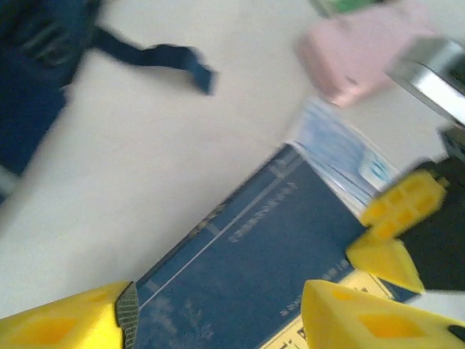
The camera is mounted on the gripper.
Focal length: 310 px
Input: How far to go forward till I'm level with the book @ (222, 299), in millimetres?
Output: The book @ (222, 299) lies ahead of the gripper tips, along the gripper axis, by 71 millimetres.
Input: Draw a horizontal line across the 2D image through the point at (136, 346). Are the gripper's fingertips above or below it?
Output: The gripper's fingertips appear above the point at (136, 346) in the 2D image.
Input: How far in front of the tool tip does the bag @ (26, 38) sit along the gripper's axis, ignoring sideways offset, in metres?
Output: Along the tool axis, the bag @ (26, 38) sits beyond the tool tip by 0.15 metres.
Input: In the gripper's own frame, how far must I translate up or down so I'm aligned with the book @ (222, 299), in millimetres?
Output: The gripper's vertical error to the book @ (222, 299), expressed in its own frame, is 76 millimetres down.
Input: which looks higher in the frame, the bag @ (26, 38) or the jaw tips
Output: In the frame, the bag @ (26, 38) appears higher than the jaw tips.
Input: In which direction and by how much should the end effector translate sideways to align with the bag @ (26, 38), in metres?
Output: In the left-right direction, the bag @ (26, 38) is displaced from the claw by 0.13 metres to the left.
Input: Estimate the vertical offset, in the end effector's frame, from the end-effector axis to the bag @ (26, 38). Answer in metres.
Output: The TCP, moving up or down in the end effector's frame to center on the bag @ (26, 38), needs to go 0.07 metres up.
